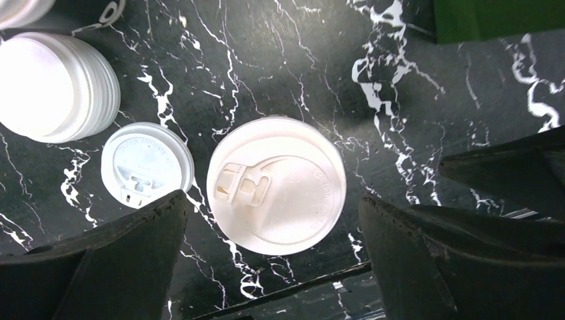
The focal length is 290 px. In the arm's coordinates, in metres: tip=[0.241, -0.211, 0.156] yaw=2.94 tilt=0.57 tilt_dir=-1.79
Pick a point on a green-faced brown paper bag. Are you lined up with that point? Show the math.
Green-faced brown paper bag: pixel (472, 20)
Where the gripper would land: (272, 182)
Offset right in the picture ~ 0.142 m
Offset up in the picture ~ 0.097 m
Picture right, in the arm's axes = (cos(yaw), sin(yaw)) = (cos(2.94), sin(2.94)) = (-0.980, 0.200)
Picture up, in the arm's axes = (-sin(yaw), cos(yaw)) = (-0.200, -0.980)
Move = offset right * picture right + offset up * picture up = 0.142 * (-0.980, 0.200) + 0.097 * (-0.200, -0.980) = (-0.159, -0.067) m
New position = tip + move = (0.241, -0.211) + (-0.159, -0.067) = (0.082, -0.278) m
Length of the move = sqrt((-0.159)**2 + (-0.067)**2) = 0.173 m
Lined up (within 0.02 m)? 0.173 >= 0.02, so no
